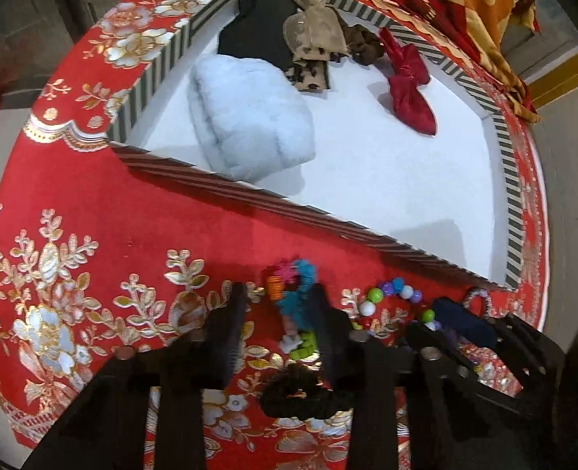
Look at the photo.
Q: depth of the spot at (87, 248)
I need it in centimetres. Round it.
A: About 11 centimetres
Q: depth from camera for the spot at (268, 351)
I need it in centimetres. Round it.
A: About 13 centimetres
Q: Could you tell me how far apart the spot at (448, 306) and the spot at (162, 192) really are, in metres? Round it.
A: About 0.20 metres
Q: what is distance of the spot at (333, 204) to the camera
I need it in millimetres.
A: About 146 millimetres
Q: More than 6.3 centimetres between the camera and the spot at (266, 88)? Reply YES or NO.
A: YES
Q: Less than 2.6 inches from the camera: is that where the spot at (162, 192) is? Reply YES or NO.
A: NO
